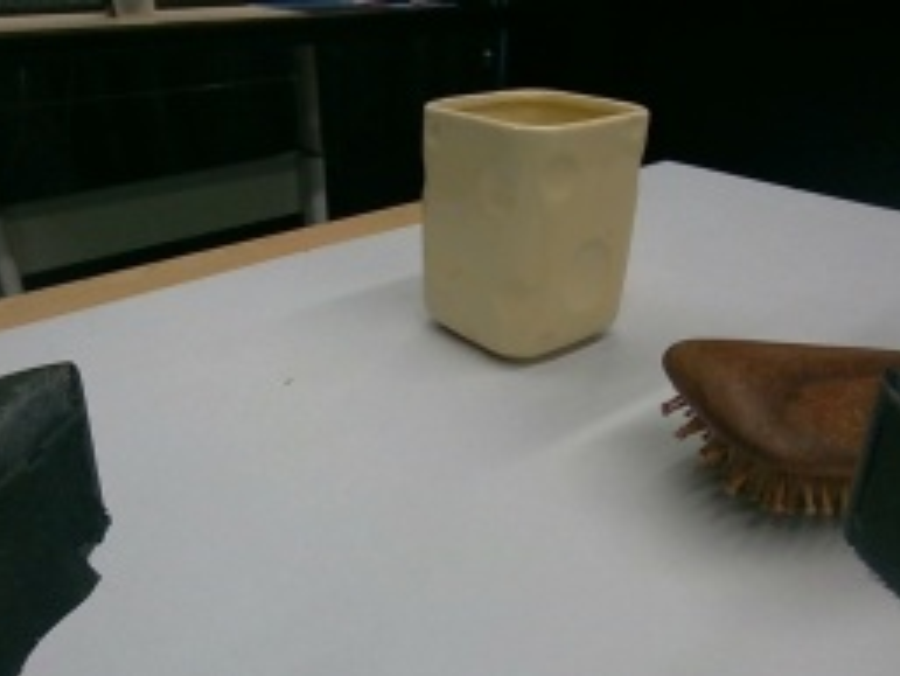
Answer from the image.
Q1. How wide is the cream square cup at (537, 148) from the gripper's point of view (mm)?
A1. 97 millimeters.

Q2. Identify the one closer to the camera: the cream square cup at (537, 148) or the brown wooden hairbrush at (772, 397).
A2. The brown wooden hairbrush.

